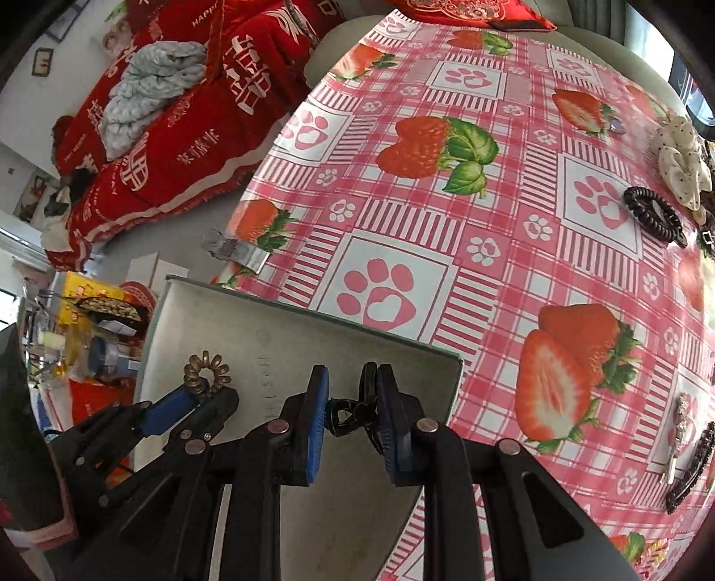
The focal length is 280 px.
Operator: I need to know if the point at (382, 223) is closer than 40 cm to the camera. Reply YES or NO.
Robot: YES.
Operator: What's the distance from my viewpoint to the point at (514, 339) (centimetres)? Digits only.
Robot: 12.6
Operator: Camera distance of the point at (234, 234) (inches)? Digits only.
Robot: 8.2
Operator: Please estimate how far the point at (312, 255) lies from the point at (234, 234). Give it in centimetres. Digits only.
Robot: 8.0
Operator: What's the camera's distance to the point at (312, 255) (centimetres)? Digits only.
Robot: 18.1
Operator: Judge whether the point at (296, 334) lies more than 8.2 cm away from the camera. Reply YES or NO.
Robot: YES.
